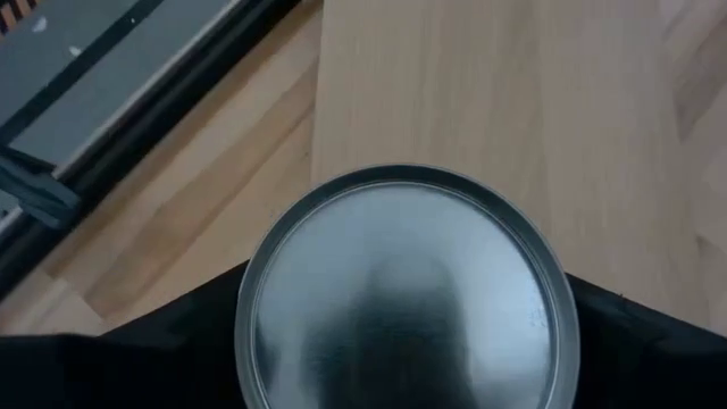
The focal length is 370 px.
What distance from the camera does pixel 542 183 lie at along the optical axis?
0.191 meters

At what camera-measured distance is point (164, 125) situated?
247 millimetres

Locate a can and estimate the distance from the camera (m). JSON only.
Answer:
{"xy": [404, 289], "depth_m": 0.082}

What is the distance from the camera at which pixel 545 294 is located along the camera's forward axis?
8.1 centimetres

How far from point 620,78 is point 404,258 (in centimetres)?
19.8

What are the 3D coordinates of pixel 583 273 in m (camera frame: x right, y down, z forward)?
(0.107, 0.032, 0.180)

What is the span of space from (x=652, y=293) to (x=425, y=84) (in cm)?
15.6

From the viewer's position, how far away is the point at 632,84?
20.3cm

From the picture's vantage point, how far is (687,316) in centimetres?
17.4

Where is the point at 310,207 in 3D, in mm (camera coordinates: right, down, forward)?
(-13, 0, 85)

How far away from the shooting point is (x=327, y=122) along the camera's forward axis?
202 mm

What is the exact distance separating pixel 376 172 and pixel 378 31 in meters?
0.159

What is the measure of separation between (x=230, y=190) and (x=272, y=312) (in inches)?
6.98

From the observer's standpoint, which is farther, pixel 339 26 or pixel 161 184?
pixel 161 184

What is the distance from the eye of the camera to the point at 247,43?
0.260 meters

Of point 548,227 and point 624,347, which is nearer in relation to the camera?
point 624,347

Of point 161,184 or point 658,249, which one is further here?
point 161,184

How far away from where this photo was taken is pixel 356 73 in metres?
0.208
